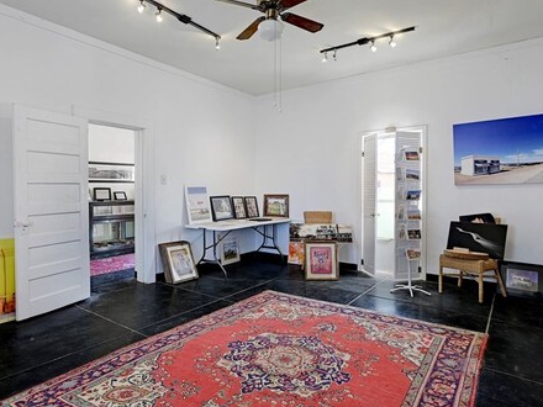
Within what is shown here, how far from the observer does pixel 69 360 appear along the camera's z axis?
2.68 metres

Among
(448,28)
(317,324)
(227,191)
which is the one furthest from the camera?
(227,191)

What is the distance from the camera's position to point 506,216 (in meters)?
4.88

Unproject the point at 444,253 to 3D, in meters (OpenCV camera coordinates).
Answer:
(2.18, 0.62, 4.79)

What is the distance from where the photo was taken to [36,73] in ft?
11.8

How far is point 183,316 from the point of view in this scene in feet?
12.0

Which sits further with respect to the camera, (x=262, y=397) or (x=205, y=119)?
(x=205, y=119)

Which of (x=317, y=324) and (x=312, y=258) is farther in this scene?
(x=312, y=258)

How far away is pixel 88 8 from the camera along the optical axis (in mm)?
3396

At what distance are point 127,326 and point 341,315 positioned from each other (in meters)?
2.14

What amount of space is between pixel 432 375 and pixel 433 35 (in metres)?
3.71

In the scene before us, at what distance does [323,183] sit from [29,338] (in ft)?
15.4

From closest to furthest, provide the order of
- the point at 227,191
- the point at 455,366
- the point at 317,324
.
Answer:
1. the point at 455,366
2. the point at 317,324
3. the point at 227,191

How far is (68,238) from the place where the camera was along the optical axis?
3.83 meters

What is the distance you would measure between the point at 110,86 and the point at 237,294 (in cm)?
309

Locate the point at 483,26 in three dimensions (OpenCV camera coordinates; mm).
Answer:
(2357, -2001, 4170)

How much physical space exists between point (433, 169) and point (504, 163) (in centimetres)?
81

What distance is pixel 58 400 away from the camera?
2.18m

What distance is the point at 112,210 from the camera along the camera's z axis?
688cm

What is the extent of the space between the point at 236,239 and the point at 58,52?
3.96 meters

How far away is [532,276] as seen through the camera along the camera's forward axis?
456cm

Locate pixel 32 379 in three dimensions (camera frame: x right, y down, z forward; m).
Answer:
(-1.67, 1.22, 2.41)
